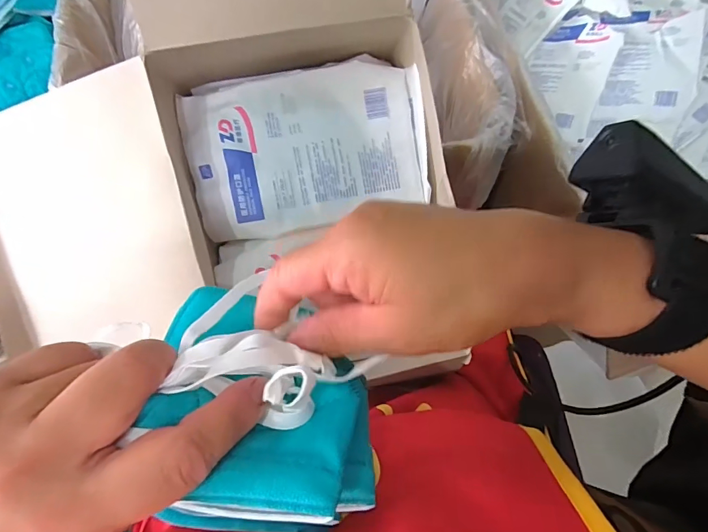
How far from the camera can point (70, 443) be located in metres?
0.14

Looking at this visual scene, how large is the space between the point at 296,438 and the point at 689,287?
158 mm

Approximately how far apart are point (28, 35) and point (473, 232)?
74.4 centimetres

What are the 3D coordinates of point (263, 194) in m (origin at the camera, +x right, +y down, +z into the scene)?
(-0.076, -0.060, 0.338)

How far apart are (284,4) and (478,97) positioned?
1.070 feet

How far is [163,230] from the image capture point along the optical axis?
299mm

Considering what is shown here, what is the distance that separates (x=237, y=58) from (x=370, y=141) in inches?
5.23

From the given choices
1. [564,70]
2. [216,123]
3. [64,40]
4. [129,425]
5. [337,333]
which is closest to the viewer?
[129,425]

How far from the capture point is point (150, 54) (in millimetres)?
274

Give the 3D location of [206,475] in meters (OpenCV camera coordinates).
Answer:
(-0.053, 0.075, 0.145)

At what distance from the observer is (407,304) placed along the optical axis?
0.16 m

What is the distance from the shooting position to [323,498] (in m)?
0.14

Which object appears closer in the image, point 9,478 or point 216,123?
point 9,478

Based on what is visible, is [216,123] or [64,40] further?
[64,40]

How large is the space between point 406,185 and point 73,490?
30.3 centimetres

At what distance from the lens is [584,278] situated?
0.15 m

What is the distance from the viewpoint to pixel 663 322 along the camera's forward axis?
0.519 feet

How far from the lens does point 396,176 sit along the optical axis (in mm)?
357

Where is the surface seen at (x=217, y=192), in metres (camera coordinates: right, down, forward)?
(-0.114, -0.062, 0.336)

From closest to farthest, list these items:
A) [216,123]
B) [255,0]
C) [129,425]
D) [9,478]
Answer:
[9,478]
[129,425]
[255,0]
[216,123]

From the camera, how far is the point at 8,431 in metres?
0.13

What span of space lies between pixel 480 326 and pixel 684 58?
59.6cm

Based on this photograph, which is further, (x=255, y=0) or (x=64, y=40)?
(x=64, y=40)
